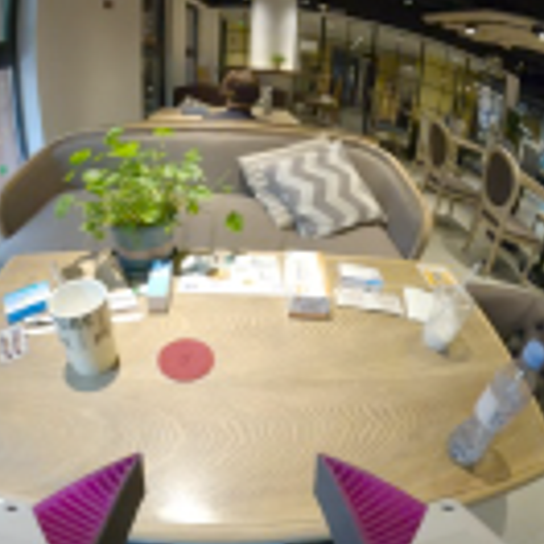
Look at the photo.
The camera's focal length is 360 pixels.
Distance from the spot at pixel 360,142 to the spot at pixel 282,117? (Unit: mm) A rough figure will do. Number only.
1280
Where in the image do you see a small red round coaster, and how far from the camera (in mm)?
187,360, 550 millimeters
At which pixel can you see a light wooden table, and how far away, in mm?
245,434, 450 millimeters
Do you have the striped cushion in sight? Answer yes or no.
Yes
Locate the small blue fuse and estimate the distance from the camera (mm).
Not in view
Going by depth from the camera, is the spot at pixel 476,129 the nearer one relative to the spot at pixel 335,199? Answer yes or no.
No
